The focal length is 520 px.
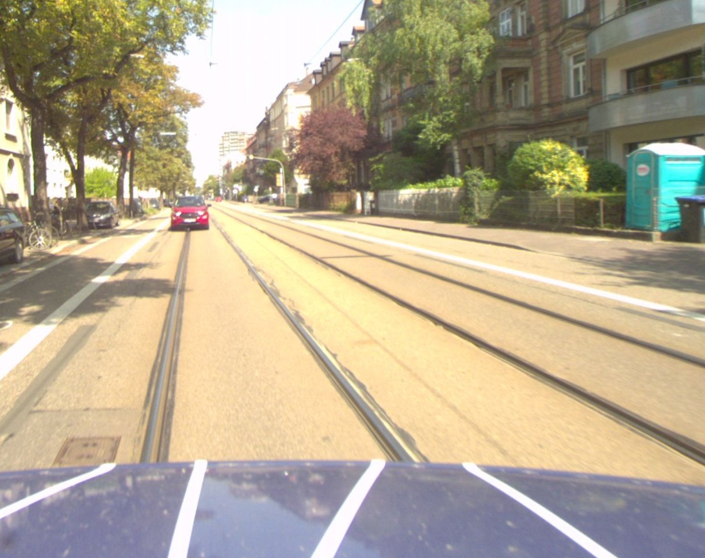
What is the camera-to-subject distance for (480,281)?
1024 centimetres

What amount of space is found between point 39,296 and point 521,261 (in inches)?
399

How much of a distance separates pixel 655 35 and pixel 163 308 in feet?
64.7

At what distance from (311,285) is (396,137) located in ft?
104

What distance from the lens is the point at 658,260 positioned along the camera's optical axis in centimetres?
1289

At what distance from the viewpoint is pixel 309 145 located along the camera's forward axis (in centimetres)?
4087

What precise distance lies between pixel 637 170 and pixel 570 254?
3.69 metres

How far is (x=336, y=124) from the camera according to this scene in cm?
4049

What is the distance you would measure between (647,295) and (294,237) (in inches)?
456

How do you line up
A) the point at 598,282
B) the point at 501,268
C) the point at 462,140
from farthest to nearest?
the point at 462,140
the point at 501,268
the point at 598,282

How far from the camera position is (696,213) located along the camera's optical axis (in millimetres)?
14447

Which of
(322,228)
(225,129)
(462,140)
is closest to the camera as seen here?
(322,228)

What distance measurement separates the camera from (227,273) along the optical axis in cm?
1078

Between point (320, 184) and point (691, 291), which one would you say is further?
point (320, 184)

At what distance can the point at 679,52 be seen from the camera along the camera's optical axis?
816 inches

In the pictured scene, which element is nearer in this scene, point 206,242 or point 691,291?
point 691,291

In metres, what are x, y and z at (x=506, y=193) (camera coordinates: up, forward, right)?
(3.53, 23.05, 5.66)

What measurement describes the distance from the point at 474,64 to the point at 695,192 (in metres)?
12.9

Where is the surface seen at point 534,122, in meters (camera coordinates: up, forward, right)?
(7.64, 27.88, 8.24)

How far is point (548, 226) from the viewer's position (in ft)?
61.0

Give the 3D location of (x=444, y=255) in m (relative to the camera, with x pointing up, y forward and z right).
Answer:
(0.63, 13.91, 1.99)

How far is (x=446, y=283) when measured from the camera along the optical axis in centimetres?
1004

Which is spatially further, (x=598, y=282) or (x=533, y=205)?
(x=533, y=205)
